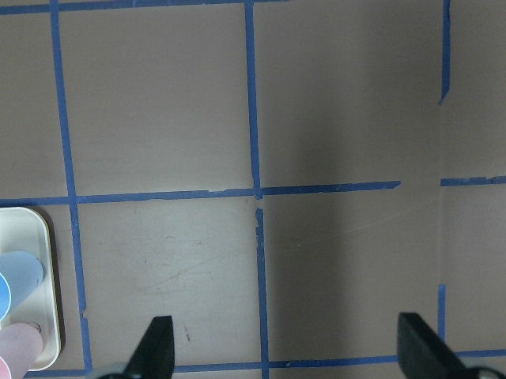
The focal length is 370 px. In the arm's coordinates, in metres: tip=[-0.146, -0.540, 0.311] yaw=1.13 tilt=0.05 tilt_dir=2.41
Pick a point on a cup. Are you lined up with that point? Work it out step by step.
Cup: at (21, 272)
Where the gripper would land: (263, 219)
Error right in the image ≈ -0.287 m
Error up in the image ≈ -0.049 m
Image right, in the arm's axes = (cos(yaw), sin(yaw)) = (cos(1.13), sin(1.13)) = (0.427, 0.904)
Image up, in the arm's axes = (-sin(yaw), cos(yaw)) = (-0.904, 0.427)
Move = error right × image right + error up × image up = -0.287 × (0.427, 0.904) + (-0.049) × (-0.904, 0.427) = (-0.078, -0.280) m
Target = tip + move = (-0.146, -0.540) + (-0.078, -0.280) = (-0.224, -0.820) m
Distance to move = √((-0.078)² + (-0.280)²) = 0.291 m
Lined up (within 0.02 m)? 0.291 ≥ 0.02, so no
